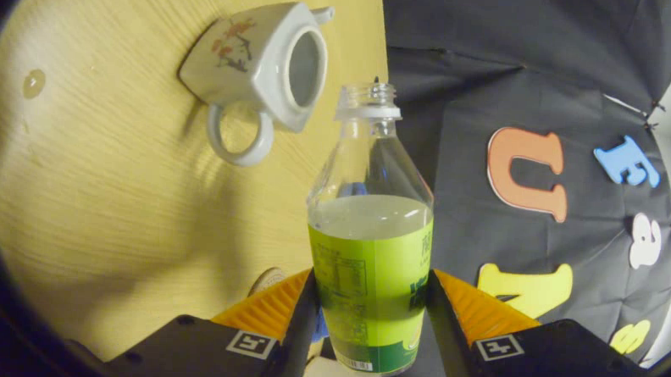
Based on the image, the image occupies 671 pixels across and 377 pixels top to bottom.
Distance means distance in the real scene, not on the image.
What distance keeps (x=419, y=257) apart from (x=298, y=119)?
0.336ft

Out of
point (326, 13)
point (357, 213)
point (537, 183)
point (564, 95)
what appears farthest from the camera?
point (564, 95)

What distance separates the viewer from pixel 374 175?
0.354 ft

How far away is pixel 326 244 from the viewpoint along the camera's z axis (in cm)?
11.0

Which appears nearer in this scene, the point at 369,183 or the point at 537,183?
the point at 369,183

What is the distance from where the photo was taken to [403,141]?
737 millimetres

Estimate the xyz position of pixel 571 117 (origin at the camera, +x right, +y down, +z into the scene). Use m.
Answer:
(0.916, -0.289, 0.733)

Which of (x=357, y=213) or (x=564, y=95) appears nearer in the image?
(x=357, y=213)

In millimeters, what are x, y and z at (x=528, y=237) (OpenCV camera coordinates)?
(512, 173, 598)

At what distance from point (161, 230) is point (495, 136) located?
33.73 inches

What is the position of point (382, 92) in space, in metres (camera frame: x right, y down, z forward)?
(0.019, -0.046, 0.109)

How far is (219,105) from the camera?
136 mm

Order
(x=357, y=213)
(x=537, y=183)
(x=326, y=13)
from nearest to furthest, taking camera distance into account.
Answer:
(x=357, y=213), (x=326, y=13), (x=537, y=183)

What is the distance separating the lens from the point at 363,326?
11.6 cm

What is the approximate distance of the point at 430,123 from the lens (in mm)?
752

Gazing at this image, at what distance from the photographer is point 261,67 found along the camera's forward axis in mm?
104

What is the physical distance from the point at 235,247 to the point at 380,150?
0.175 m

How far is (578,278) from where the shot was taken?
0.522 metres

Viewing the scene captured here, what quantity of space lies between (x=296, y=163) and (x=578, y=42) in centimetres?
118.2

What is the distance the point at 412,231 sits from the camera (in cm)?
10.3

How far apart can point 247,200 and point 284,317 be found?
15.8 cm

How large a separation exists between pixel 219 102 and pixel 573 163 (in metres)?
1.024
